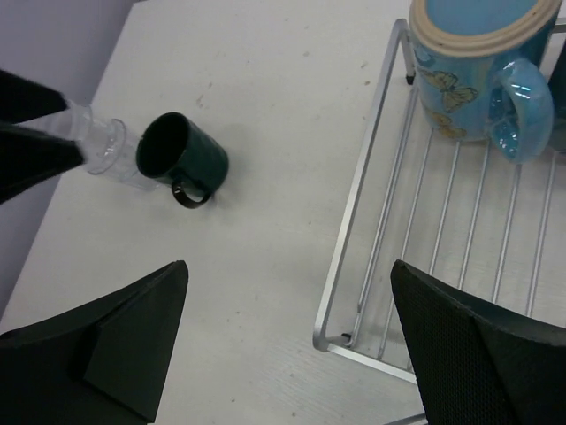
**Question:** To shove the dish rack at (474, 219) toward the middle of the image, which side of it do you press on, left or right?
**Answer:** right

**Question:** Is it false that the light blue mug at (480, 48) is closer to the camera than the dark teal mug at (191, 158)?
**Answer:** no

**Question:** If crop_x is updated from the light blue mug at (480, 48)'s center x to the dark teal mug at (191, 158)'s center x, does the crop move toward the left or right?
**Answer:** left

**Question:** Suppose a light puff of air blows the light blue mug at (480, 48) slightly toward the camera's right. Do the light blue mug at (480, 48) and the dark teal mug at (191, 158) end up closer together or further apart?
**Answer:** further apart

**Question:** If fog creeps into the image from the top edge, which of the dark teal mug at (191, 158) or the light blue mug at (480, 48) is swallowed first?
**Answer:** the light blue mug

**Question:** Would the dish rack at (474, 219) be left of centre in a horizontally flipped copy of this image?
**Answer:** yes

